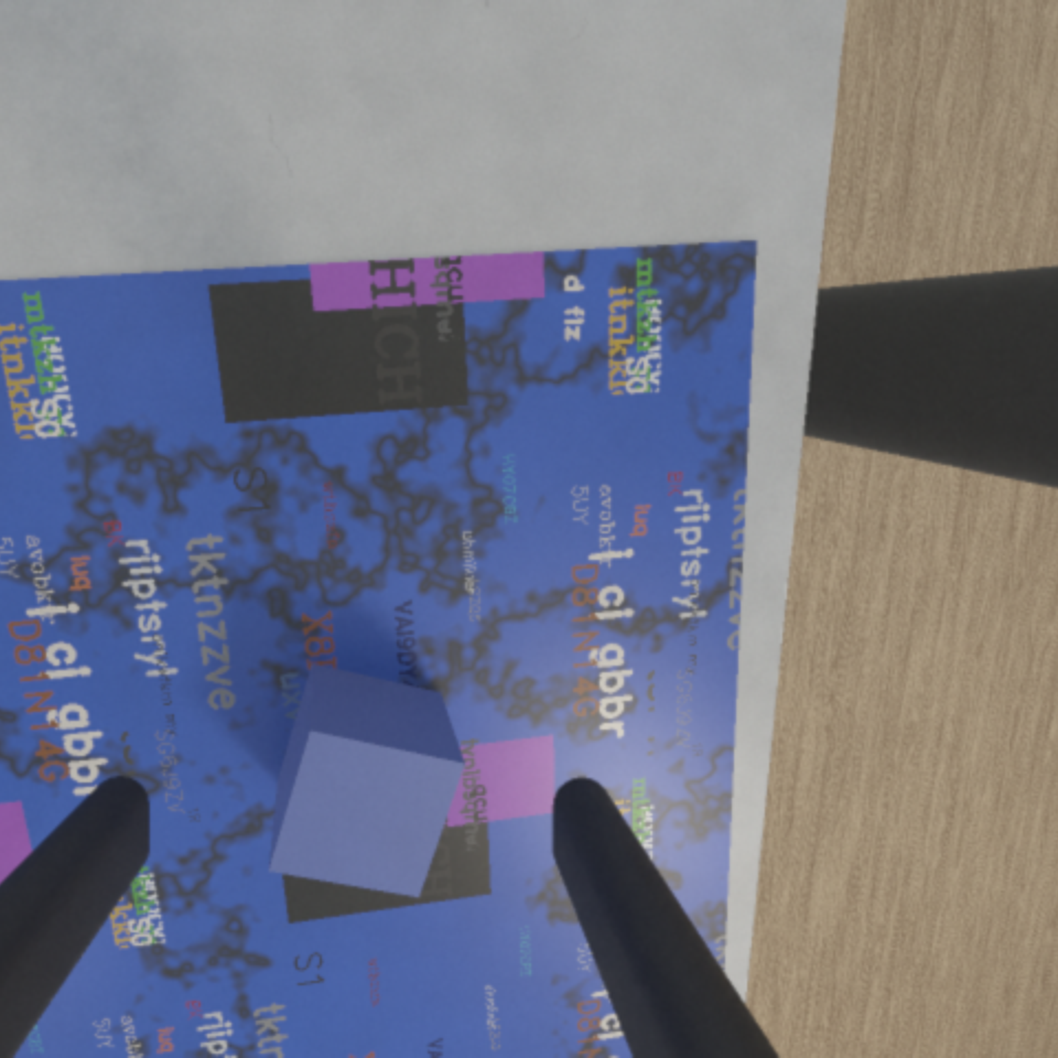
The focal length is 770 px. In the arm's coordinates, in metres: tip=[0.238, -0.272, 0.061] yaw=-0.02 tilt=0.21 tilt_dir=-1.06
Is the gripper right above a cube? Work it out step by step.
Cube: at (364, 783)
Going straight down, the gripper lands at: (339, 628)
Offset right in the picture ≈ 0.007 m
Offset up in the picture ≈ -0.030 m
Picture right, in the arm's axes = (cos(yaw), sin(yaw)) = (cos(-0.02), sin(-0.02)) = (1.000, -0.020)
Picture up, in the arm's axes = (-sin(yaw), cos(yaw)) = (0.020, 1.000)
Move = offset right · picture right + offset up · picture up = 0.007 · (1.000, -0.020) + (-0.030) · (0.020, 1.000) = (0.006, -0.030) m
Goal = tip + move = (0.238, -0.272) + (0.006, -0.030) = (0.244, -0.302) m
Length of the move = √(0.006² + (-0.030)²) = 0.031 m
Lined up (within 0.02 m)? 0.031 ≥ 0.02, so no
